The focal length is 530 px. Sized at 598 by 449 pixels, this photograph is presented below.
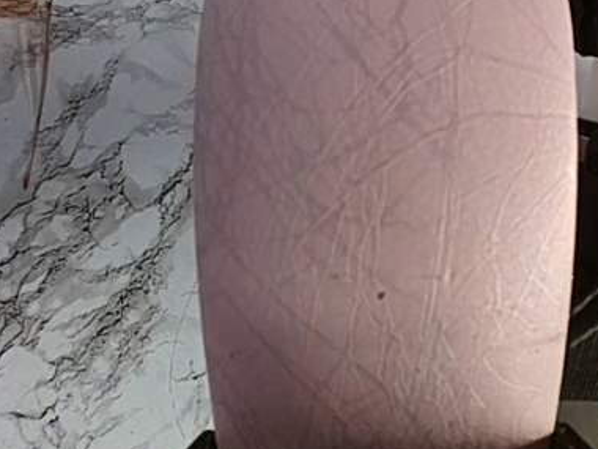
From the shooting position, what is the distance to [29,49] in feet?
1.160

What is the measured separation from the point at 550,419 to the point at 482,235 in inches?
1.49

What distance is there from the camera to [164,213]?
0.383 meters

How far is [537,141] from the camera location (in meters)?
0.071

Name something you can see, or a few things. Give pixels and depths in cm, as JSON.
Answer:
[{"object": "bench", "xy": [57, 312], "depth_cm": 30.4}, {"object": "pink case", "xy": [386, 218], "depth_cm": 7.2}]

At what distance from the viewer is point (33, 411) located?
0.270 meters

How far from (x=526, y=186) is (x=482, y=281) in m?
0.015

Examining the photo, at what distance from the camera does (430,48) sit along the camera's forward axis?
68mm

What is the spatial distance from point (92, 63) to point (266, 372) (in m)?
0.378

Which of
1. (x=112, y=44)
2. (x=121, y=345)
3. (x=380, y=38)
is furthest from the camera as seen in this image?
(x=112, y=44)

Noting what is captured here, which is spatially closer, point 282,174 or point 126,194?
point 282,174

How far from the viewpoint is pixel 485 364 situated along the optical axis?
0.075 metres

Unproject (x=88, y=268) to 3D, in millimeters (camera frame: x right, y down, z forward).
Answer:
(-137, 30, 328)

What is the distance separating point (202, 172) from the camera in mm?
81

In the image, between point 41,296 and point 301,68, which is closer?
point 301,68

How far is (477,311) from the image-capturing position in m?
0.073

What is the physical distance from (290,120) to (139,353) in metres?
0.291

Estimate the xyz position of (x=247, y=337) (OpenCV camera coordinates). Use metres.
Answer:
(-0.008, 0.017, 0.079)
